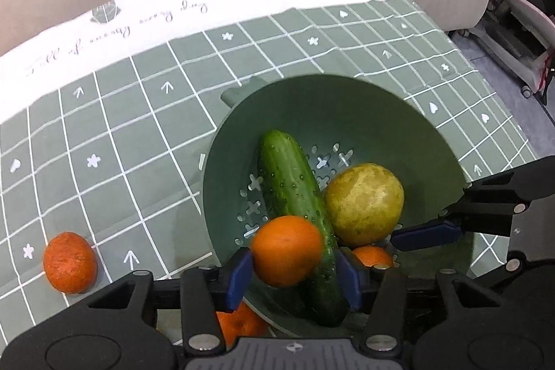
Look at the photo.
To centre the small rough orange mandarin located at (70, 262) by extending the frame, which side should I extend, left or right?

left

If the gripper drifted off the small rough orange mandarin located at (70, 262) and ended up over the smooth round orange located at (286, 250), which way did it drift, right or left?

right

